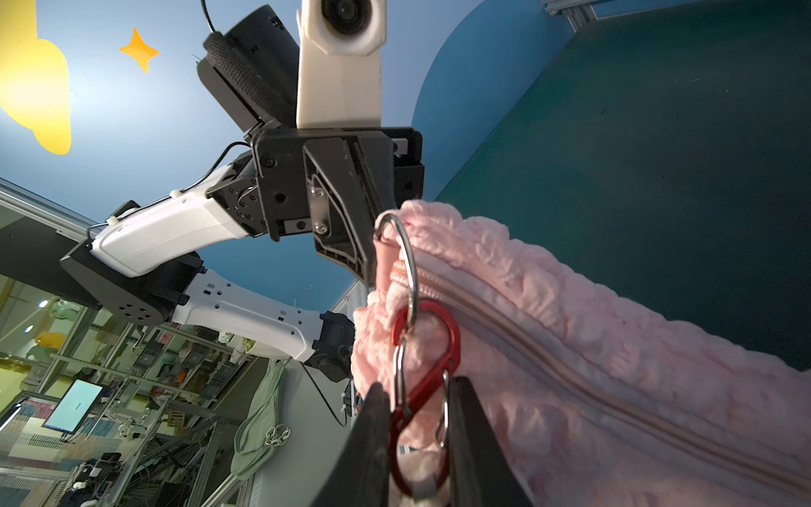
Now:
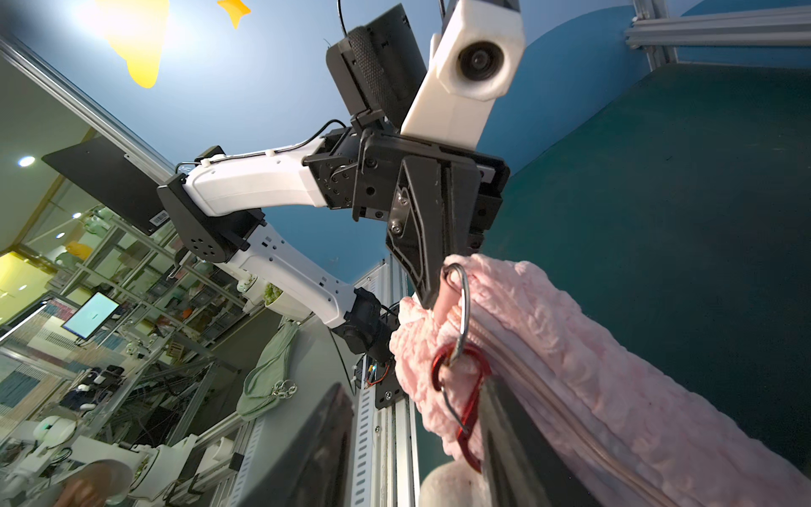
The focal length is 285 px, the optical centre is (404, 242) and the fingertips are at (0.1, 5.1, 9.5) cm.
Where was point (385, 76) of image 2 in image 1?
[267, 82]
